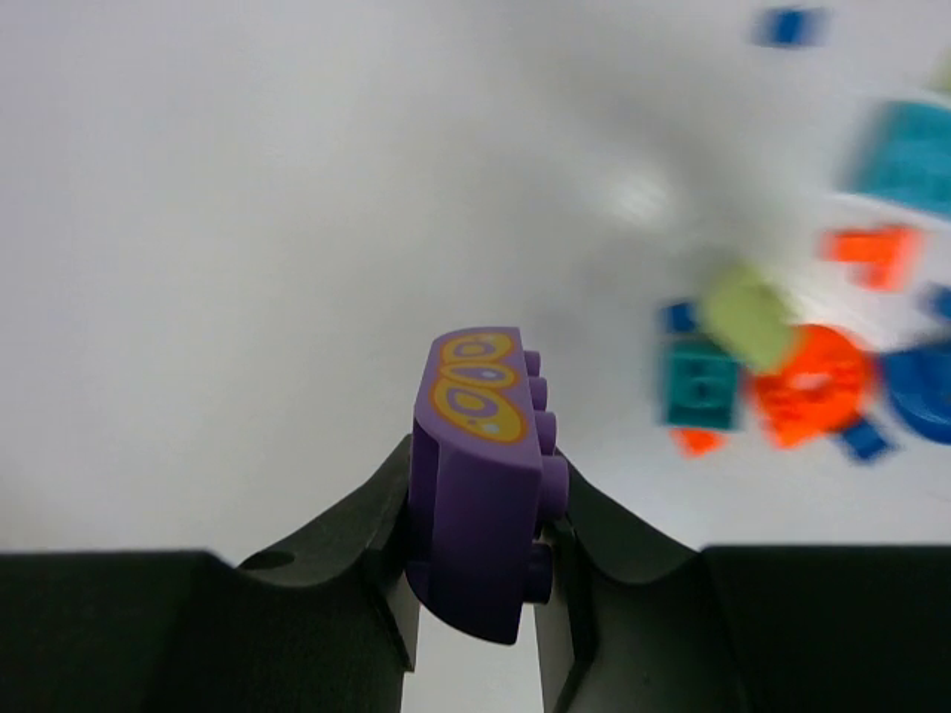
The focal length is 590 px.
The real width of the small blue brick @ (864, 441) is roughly 1.5 cm.
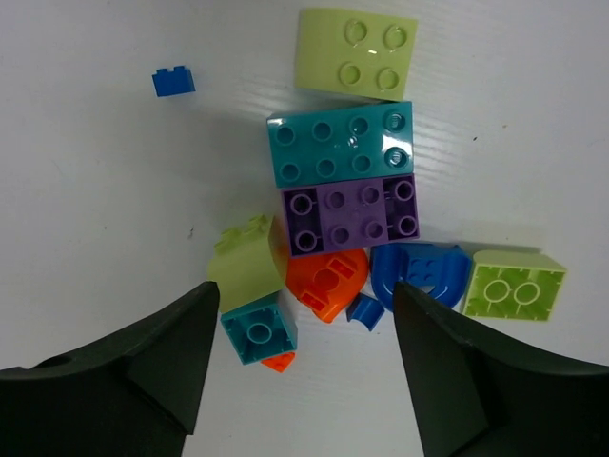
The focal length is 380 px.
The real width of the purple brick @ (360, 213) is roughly 3.0 cm.
